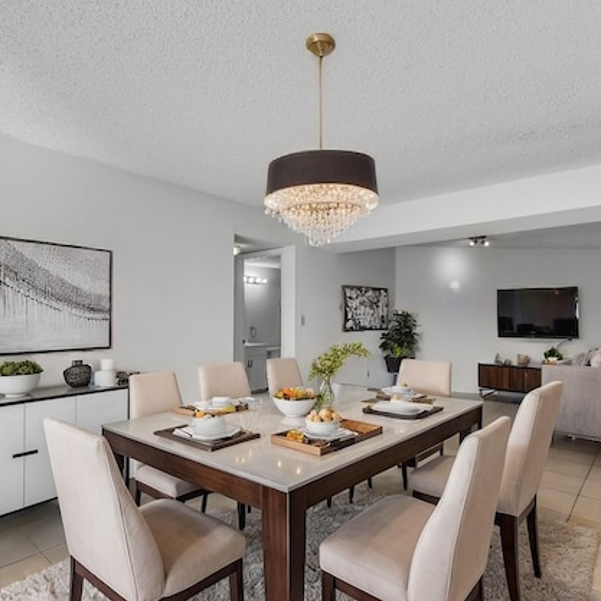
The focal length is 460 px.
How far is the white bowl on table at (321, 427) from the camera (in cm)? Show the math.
Edges: (304, 426), (338, 428)
True size ~ 14.1 cm
Size in pixels = sqrt((338 - 304)**2 + (428 - 426)**2) = 34 px
Depth = focal length * true size / size in pixels = 460 * 14.1 / 34 = 190.8 cm
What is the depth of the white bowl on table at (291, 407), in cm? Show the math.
Edges: (272, 400), (315, 402)
True size ~ 21.7 cm
Size in pixels = sqrt((315 - 272)**2 + (402 - 400)**2) = 43 px
Depth = focal length * true size / size in pixels = 460 * 21.7 / 43 = 232.1 cm
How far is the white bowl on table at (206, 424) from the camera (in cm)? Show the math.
Edges: (190, 427), (226, 421)
True size ~ 15.3 cm
Size in pixels = sqrt((226 - 190)**2 + (427 - 421)**2) = 36 px
Depth = focal length * true size / size in pixels = 460 * 15.3 / 36 = 195.5 cm
